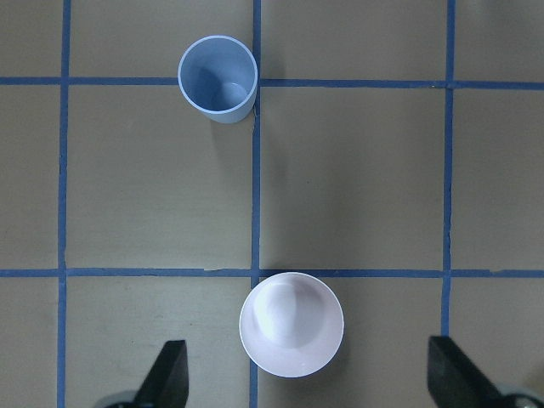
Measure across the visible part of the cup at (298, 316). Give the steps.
True size: about 12.0 cm
Opposite edges: (254, 361), (328, 287)
Apparent size = sqrt((328 - 254)^2 + (361 - 287)^2) = 105 px
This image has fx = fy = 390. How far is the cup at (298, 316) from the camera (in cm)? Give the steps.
Depth = focal length * true size / apparent size = 390 * 12.0 / 105 = 44.6 cm
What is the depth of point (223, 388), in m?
0.494
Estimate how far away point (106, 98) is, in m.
0.495
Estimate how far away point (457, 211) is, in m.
0.497
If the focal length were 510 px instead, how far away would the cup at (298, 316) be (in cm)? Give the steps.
Depth = focal length * true size / apparent size = 510 * 12.0 / 105 = 58.3 cm
